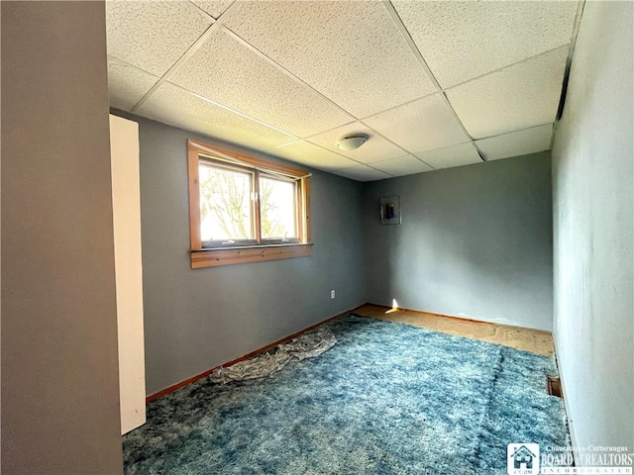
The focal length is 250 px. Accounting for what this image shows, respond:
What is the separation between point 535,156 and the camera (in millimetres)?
2990

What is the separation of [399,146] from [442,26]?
5.14 ft

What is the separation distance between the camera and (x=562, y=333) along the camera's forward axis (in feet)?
6.45

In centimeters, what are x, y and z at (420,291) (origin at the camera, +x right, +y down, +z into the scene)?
(161, 84, 388)

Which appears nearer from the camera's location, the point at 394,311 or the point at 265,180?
the point at 265,180

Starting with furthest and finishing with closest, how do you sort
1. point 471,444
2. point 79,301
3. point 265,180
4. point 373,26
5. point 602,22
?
point 265,180
point 471,444
point 373,26
point 602,22
point 79,301

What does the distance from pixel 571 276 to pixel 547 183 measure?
79.4 inches

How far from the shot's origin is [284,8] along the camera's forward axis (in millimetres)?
1018

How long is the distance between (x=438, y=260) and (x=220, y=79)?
11.5 ft

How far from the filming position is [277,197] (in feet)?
10.1

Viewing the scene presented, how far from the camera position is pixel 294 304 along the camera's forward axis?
3.11m

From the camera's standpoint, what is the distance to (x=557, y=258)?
2.32 meters

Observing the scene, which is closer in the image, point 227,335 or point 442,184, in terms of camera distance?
point 227,335

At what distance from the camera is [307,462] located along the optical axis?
1.35m

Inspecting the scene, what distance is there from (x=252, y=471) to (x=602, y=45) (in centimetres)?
231

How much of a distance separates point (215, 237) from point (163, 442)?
155 cm

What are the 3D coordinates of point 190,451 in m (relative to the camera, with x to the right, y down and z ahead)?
(-0.73, 1.23, 1.43)

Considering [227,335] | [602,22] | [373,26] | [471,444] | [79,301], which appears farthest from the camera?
[227,335]

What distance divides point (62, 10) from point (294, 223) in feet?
9.31

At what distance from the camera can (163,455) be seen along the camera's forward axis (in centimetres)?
141

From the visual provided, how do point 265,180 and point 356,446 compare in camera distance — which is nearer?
point 356,446

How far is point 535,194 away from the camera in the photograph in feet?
9.80

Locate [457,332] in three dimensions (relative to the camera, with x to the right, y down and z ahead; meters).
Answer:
(1.74, 1.17, 3.09)
